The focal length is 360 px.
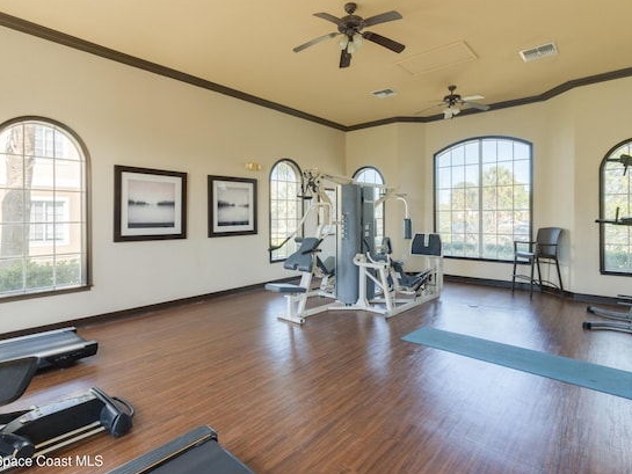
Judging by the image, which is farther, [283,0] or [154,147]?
[154,147]

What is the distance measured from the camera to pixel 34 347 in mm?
3359

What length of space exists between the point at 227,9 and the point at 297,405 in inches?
155

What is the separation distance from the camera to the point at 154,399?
2796 mm

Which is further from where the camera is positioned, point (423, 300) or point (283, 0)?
point (423, 300)

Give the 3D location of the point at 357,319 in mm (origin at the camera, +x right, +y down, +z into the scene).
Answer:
(570, 1121, 4921)

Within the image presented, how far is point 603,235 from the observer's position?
570 cm

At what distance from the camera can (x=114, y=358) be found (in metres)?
3.59

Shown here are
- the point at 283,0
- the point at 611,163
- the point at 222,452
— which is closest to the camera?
the point at 222,452

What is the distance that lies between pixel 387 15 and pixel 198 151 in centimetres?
361

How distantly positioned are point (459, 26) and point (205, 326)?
187 inches

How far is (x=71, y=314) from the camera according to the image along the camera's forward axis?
452 cm

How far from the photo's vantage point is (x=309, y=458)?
83.1 inches

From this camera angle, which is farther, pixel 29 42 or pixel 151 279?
pixel 151 279

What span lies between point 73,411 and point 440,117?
7821mm

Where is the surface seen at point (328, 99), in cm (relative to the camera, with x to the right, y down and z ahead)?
(24, -258, 676)

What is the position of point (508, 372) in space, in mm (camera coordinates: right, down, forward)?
(1723, 1214, 3224)

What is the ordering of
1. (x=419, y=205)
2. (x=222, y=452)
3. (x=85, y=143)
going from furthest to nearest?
1. (x=419, y=205)
2. (x=85, y=143)
3. (x=222, y=452)

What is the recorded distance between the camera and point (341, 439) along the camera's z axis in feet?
7.47

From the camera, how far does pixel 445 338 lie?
4093 mm

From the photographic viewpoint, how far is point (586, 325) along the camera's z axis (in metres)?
4.43

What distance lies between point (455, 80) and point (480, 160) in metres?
2.15

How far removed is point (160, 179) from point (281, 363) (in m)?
3.40
